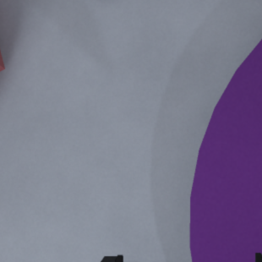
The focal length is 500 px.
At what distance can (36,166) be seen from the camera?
0.930ft

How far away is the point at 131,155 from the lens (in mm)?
265

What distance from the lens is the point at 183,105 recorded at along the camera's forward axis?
0.863 feet

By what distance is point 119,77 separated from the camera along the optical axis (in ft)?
0.927

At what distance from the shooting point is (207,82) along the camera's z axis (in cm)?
26.2

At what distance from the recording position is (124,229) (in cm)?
25.4

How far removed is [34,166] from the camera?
284 millimetres

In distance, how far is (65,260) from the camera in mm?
260
